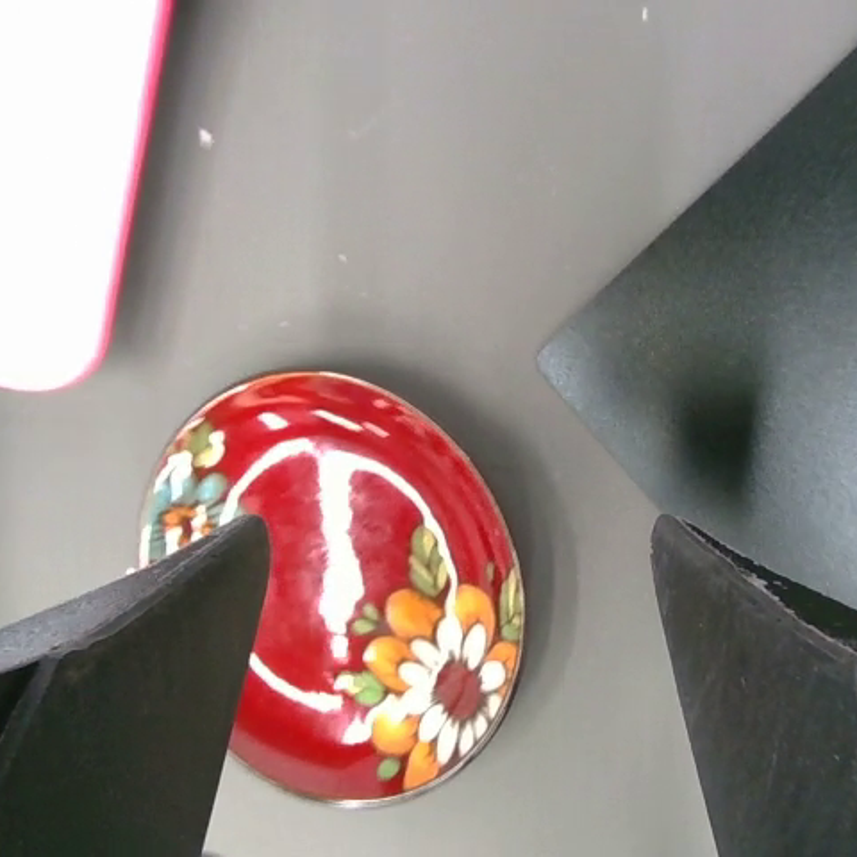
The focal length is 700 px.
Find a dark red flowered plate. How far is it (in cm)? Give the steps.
Location: (391, 629)
Edges: (245, 382), (438, 780)
Size in the image = sqrt((438 - 245)^2 + (780 - 382)^2) = 442 px
Real size: about 15.4 cm
Distance from the camera = focal length * real size / size in the image = 700 * 15.4 / 442 = 24.4 cm
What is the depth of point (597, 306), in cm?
22.3
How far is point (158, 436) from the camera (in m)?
0.291
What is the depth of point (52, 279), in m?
0.257
